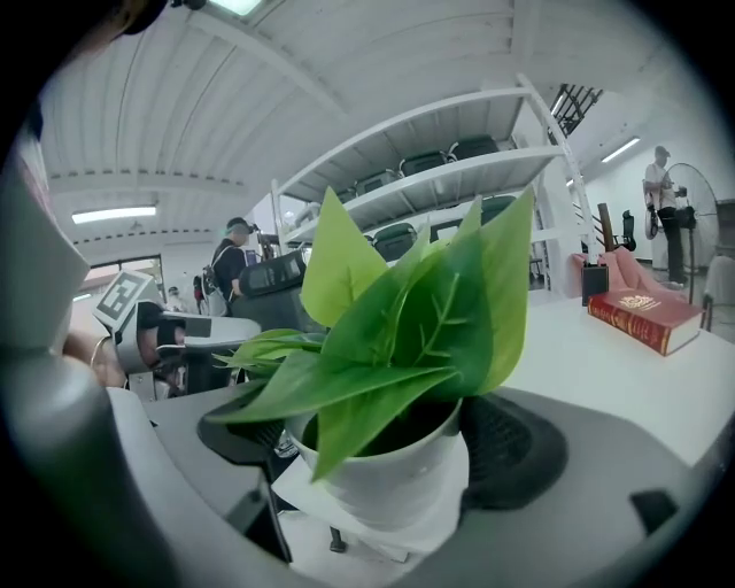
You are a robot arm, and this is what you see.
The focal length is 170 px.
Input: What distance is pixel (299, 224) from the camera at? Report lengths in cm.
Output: 141.7 cm
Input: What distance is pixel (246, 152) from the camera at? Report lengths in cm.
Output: 155.9 cm
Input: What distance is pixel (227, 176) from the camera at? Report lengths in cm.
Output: 181.5 cm
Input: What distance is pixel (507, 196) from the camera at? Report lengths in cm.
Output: 77.1 cm
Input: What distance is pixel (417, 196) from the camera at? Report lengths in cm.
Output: 107.8 cm
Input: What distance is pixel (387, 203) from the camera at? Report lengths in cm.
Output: 112.5 cm
